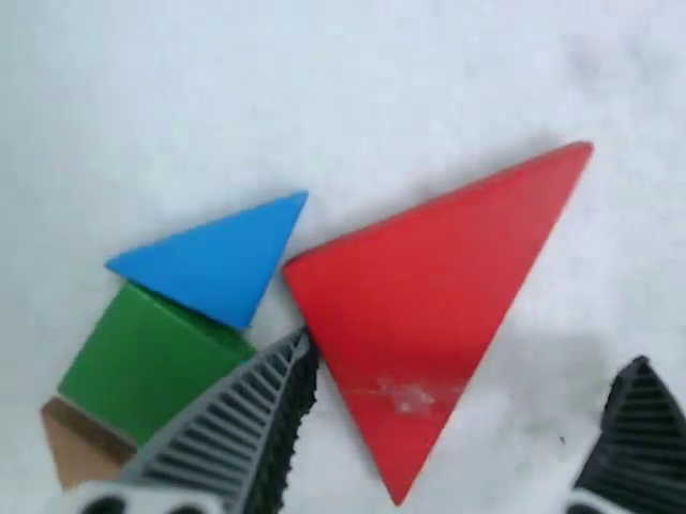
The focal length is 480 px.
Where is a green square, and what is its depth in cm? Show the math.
Location: (145, 359)
Opposite edges: (114, 432), (192, 313)
Span in the image = √((192 - 114)² + (432 - 313)²) = 142 px
True span ≈ 3.6 cm
Distance from the camera = focal length × true span / span in the image = 480 × 3.6 / 142 = 12.2 cm
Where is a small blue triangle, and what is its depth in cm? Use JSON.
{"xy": [215, 262], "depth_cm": 10.9}
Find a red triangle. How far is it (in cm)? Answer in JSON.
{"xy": [429, 311], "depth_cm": 11.0}
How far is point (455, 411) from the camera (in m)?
0.128
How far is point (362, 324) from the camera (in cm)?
11.1
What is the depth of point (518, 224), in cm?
10.2
